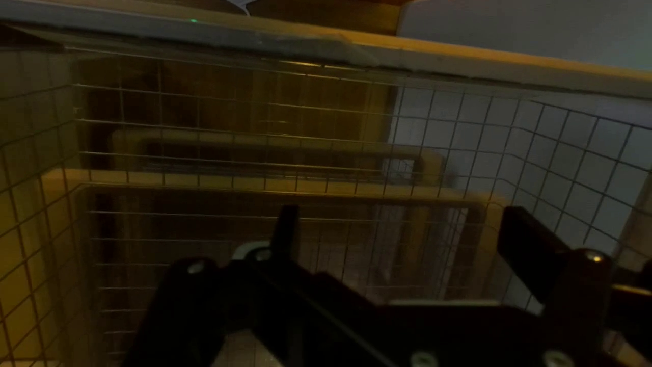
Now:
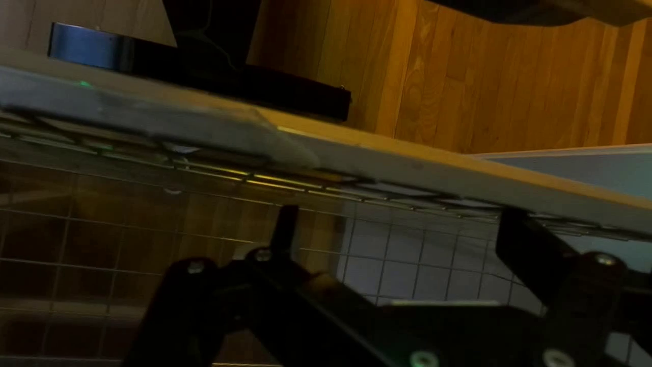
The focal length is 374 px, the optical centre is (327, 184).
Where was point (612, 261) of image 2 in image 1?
on the gripper
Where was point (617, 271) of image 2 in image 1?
on the gripper
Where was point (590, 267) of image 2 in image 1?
on the gripper
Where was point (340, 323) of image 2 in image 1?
on the gripper
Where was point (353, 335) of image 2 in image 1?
on the gripper
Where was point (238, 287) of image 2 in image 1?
on the gripper
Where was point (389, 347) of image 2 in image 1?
on the gripper
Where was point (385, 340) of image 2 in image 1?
on the gripper
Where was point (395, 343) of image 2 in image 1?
on the gripper
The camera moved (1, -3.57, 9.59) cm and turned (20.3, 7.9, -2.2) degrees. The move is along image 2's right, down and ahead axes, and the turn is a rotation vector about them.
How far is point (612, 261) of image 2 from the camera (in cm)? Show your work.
In image 1: it moves with the camera, so can't triangulate
Depth by eye ≈ 11.5 cm
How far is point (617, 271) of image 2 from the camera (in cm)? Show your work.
In image 1: it moves with the camera, so can't triangulate
Depth by eye ≈ 11.0 cm
